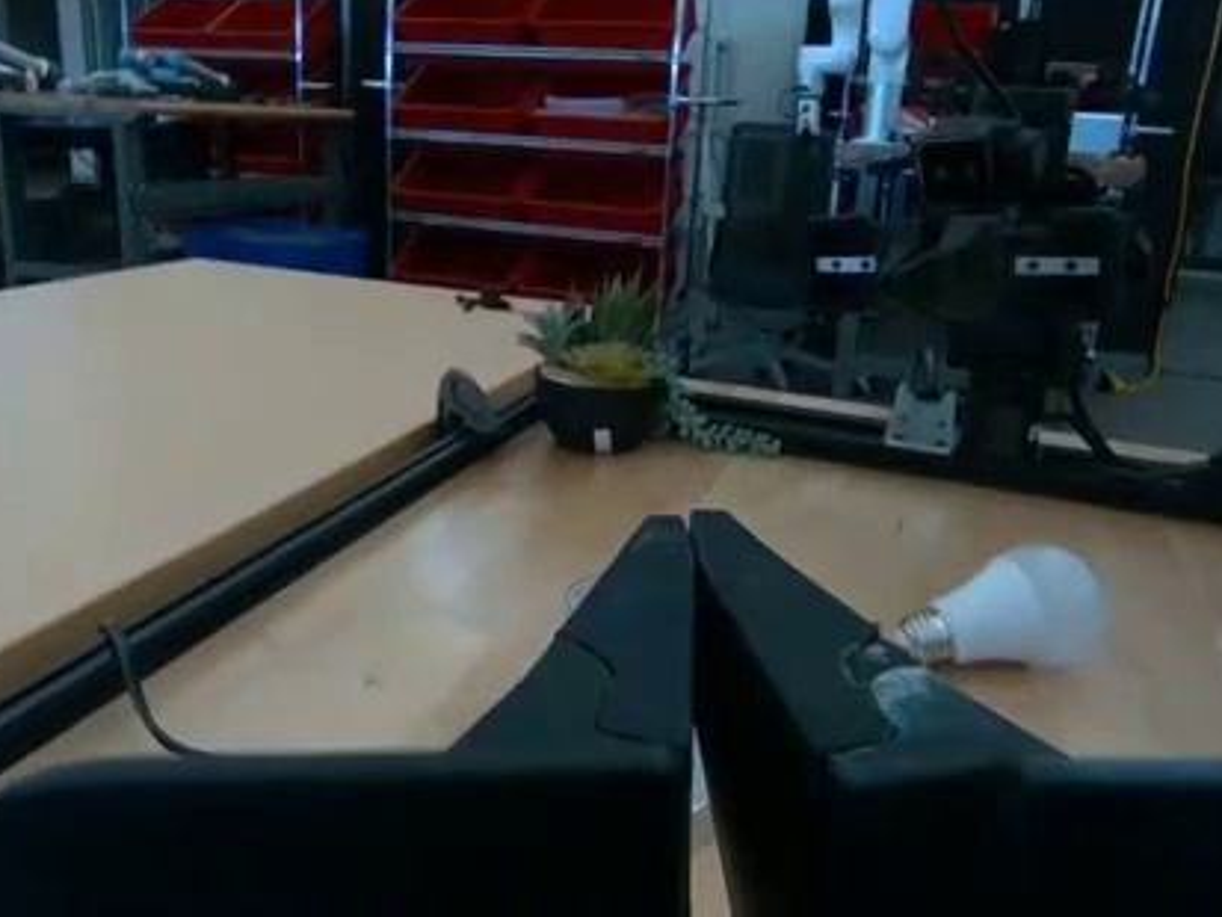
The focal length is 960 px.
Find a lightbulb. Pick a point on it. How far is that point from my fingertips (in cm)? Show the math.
Where the fingertips would meet: at (692, 565), depth ≈ 11.0 cm
Lightbulb: at (1025, 616), depth ≈ 45.3 cm
Forward = object depth − fingertip depth = 45.3 − 11.0 = 34.3 cm
Right of the fingertips ≈ 19.0 cm
Down from the fingertips ≈ 8.5 cm
Distance = √(forward² + right² + down²) = √(34.3² + 19.0² + 8.5²) = 40.1 cm
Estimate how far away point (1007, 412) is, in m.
0.704
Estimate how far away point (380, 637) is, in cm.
46.0
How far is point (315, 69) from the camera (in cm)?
391.0
